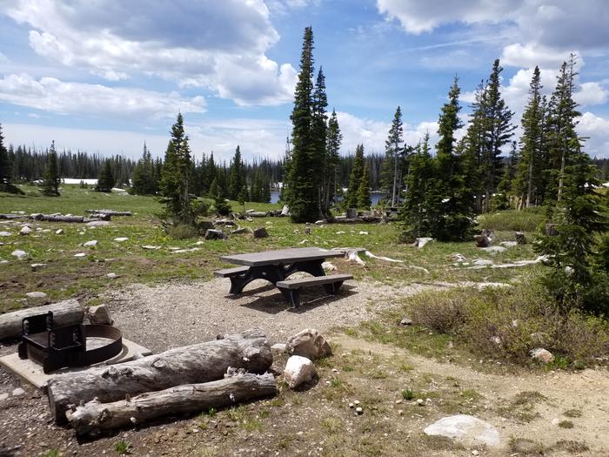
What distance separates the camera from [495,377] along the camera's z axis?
6254mm

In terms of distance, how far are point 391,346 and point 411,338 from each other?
1.98 ft

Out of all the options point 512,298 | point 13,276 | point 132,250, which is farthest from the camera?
point 132,250

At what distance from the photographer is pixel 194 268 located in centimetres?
1336

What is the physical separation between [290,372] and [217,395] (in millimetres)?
1085

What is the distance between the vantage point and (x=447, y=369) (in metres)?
6.57

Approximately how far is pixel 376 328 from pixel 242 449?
4.50 meters

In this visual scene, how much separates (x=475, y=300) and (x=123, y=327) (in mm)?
6828

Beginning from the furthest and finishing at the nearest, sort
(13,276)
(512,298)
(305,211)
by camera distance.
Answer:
(305,211) → (13,276) → (512,298)

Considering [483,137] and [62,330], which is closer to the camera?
[62,330]

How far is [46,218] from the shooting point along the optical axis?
2619cm

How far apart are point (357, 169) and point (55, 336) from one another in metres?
56.5

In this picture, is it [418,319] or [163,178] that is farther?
[163,178]

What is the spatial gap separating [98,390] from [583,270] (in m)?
8.17

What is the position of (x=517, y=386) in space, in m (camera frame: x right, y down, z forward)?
(2.97, 2.20, 5.93)

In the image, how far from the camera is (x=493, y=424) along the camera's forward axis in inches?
191

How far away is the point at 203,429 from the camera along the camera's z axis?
15.8 feet

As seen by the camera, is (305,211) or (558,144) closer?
(305,211)

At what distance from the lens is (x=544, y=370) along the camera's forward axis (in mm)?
6348

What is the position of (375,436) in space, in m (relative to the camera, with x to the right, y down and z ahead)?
(0.78, 2.28, 4.66)

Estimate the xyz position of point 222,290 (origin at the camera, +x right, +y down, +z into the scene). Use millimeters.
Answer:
(-2152, 1617, 11133)

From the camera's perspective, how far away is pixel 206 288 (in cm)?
1123

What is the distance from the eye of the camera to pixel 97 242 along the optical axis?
1739 cm
